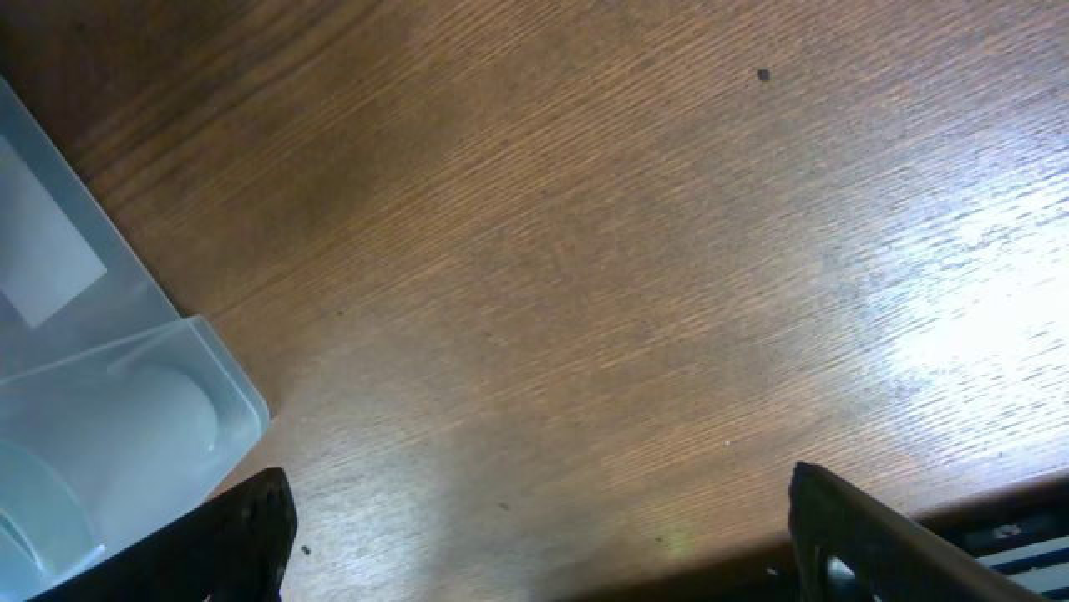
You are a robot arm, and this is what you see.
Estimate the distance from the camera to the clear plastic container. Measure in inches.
9.0 inches.

